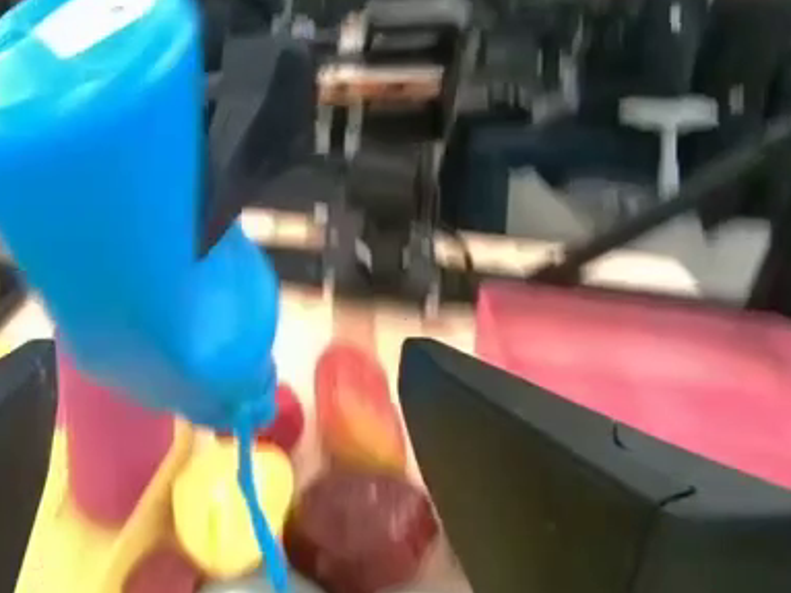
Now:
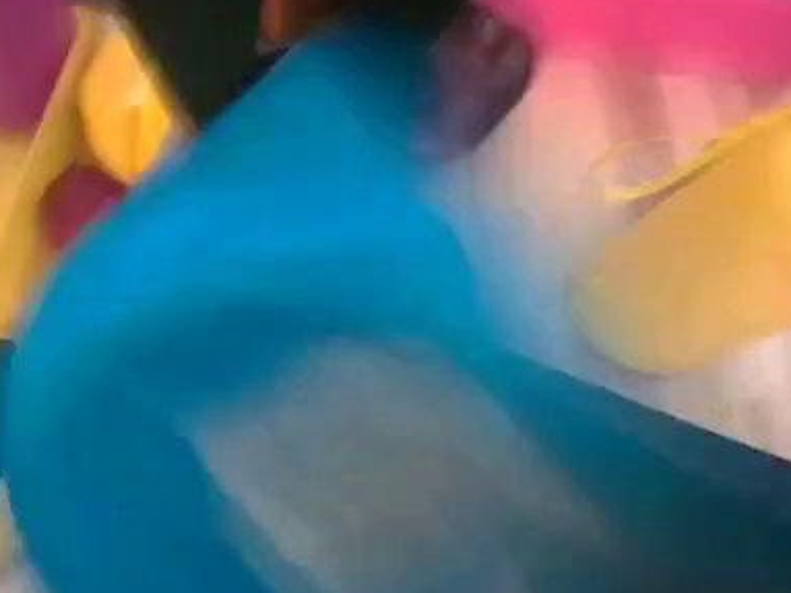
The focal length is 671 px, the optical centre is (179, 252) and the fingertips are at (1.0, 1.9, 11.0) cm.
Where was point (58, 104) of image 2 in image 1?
[149, 500]
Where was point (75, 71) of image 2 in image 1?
[169, 474]
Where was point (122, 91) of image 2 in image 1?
[207, 491]
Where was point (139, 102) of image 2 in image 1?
[220, 500]
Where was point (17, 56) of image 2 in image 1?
[128, 459]
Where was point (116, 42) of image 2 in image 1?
[206, 450]
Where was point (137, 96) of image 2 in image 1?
[218, 494]
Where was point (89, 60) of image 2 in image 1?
[182, 465]
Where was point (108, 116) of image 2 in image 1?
[192, 511]
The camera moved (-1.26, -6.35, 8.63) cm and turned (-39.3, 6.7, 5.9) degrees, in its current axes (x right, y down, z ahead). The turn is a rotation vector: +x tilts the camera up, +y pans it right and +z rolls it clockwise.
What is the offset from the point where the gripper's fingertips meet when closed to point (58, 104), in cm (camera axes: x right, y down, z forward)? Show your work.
Match in image 1: (149, 500)
Lens distortion: small
Corrected for the turn = (149, 500) rotated by (39.3, -6.7, -5.9) degrees = (68, 27)
Disparity in y = 27 − 104 = -77 px
Pixels from centre = 27 − 252 = -225 px
Depth = (focal length × move down − pixels from centre × move ahead) ÷ disparity = (671 × (-6.35) − (-225) × 8.63) ÷ (-77) = (-4260.85 − (-1941.75)) ÷ (-77) = -2319.1 ÷ (-77) = 30.1 cm
Right of the camera = (x − centre x) × depth ÷ focal length = (58 − 179) × 30.1 ÷ 671 = -5.4 cm
Down from the camera = (y − centre y) × depth ÷ focal length = (104 − 252) × 30.1 ÷ 671 = -6.6 cm
From the fingertips = (right, down, depth) − fingertips = (-5.4, -6.6, 30.1) − (1.0, 1.9, 11.0) = (-6.4, -8.5, 19.1) cm
Between the fingers? no
